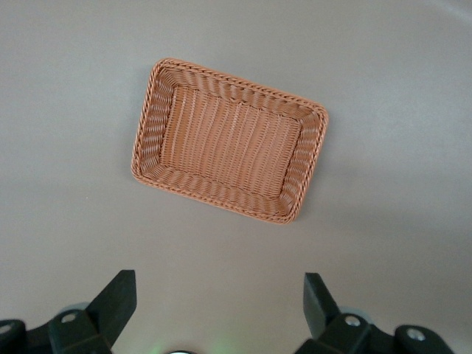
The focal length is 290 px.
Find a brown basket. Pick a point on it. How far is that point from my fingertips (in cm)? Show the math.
Where the fingertips would meet: pixel (220, 288), depth ≈ 16.4 cm
Brown basket: pixel (231, 143), depth ≈ 60.8 cm
Ahead = object depth − fingertip depth = 60.8 − 16.4 = 44.4 cm
Right of the fingertips ≈ -0.3 cm
Down from the fingertips ≈ -14.0 cm
Straight-line distance = √(ahead² + right² + down²) = √(44.4² + (-0.3)² + (-14.0)²) = 46.6 cm
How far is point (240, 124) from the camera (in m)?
0.60
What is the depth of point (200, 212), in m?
0.64
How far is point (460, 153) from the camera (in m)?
0.60
